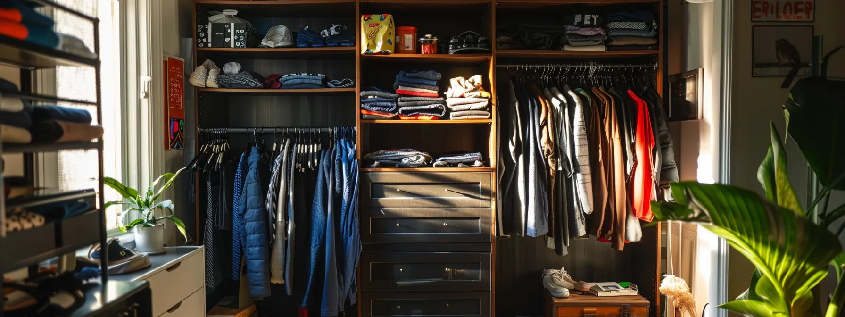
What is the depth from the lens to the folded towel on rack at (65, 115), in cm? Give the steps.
Edge pixels: (31, 113), (91, 115)
Real span parallel to the image plane ≈ 16.6 cm
Span in the image = √((91 - 31)² + (115 - 113)²) = 60 px
Focal length ≈ 520 px
Distance from the camera = focal length × real span / span in the image = 520 × 16.6 / 60 = 143.9 cm
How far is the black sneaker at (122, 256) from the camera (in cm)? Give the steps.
Edge pixels: (94, 243), (141, 269)
Real span parallel to the image plane ≈ 19.7 cm
Span in the image = √((141 - 94)² + (269 - 243)²) = 54 px
Distance from the camera = focal length × real span / span in the image = 520 × 19.7 / 54 = 189.7 cm
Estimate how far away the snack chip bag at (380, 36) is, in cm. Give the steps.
Edge pixels: (377, 14), (377, 53)
Real span parallel to the image plane ≈ 22.0 cm
Span in the image = 53 - 14 = 39 px
Distance from the camera = focal length × real span / span in the image = 520 × 22.0 / 39 = 293.3 cm
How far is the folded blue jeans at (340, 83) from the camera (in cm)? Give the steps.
Edge pixels: (326, 84), (355, 82)
Real span parallel to the image plane ≈ 16.8 cm
Span in the image = √((355 - 326)² + (84 - 82)²) = 29 px
Distance from the camera = focal length × real span / span in the image = 520 × 16.8 / 29 = 301.2 cm
